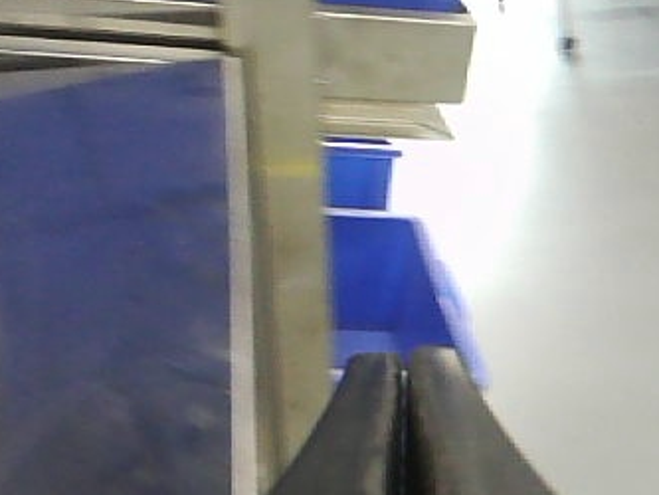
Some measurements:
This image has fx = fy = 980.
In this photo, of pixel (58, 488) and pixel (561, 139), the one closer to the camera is pixel (58, 488).
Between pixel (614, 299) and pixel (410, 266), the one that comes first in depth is pixel (410, 266).
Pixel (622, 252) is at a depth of 6.2 feet.
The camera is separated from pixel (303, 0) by 2.1 feet.
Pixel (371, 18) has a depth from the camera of 2.4 feet.
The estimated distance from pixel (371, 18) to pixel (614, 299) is 3.9 feet.
